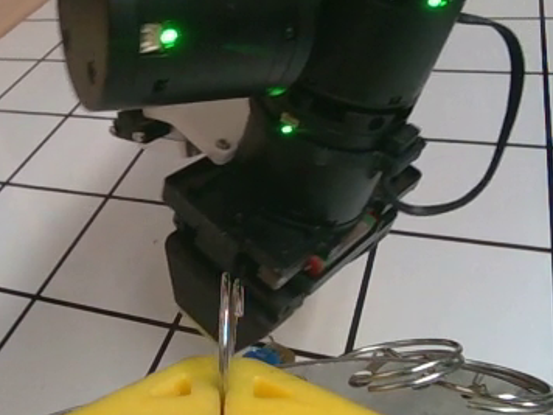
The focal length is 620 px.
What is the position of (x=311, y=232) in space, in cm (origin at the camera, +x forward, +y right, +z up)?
(22.4, 1.2, -0.9)

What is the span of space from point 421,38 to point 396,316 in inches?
8.01

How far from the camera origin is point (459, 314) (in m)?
0.345

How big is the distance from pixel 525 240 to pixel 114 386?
9.90 inches

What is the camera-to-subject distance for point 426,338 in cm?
33.6

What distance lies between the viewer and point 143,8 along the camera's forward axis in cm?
13.3

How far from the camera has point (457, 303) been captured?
0.350 m

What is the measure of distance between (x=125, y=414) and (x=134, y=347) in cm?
28.8

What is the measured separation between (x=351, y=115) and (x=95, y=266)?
0.866 ft

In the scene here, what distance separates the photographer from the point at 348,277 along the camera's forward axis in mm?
372

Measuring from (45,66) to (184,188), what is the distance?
0.486 meters

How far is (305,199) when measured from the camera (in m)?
0.217

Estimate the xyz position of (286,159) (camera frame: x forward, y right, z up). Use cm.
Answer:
(20.8, 0.3, 1.6)

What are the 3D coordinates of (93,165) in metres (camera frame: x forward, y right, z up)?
(0.487, -0.149, 0.034)

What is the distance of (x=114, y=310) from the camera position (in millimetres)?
372

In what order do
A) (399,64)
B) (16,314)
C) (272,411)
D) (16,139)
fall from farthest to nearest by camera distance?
(16,139) → (16,314) → (399,64) → (272,411)

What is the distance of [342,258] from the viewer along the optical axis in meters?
0.244

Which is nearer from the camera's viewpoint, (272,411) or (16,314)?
(272,411)

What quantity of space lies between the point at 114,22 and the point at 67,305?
28.5 cm

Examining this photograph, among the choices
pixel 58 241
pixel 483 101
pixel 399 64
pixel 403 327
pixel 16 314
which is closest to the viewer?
pixel 399 64

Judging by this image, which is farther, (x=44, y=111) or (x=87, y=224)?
(x=44, y=111)

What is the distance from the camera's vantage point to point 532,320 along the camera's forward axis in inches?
13.26

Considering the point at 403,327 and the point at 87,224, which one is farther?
the point at 87,224
